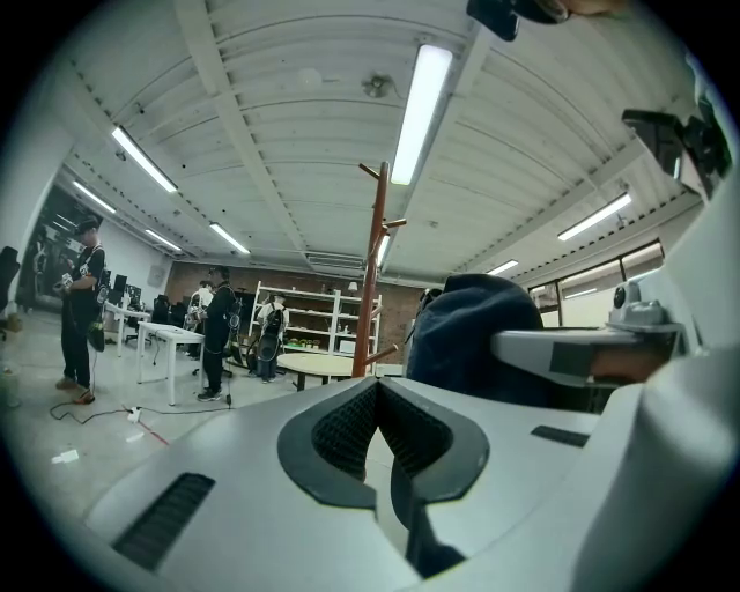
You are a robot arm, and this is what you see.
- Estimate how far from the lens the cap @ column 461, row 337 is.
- roughly 0.13m
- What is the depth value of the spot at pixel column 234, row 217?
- roughly 2.72m
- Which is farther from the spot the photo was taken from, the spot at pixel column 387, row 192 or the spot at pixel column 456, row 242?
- the spot at pixel column 456, row 242
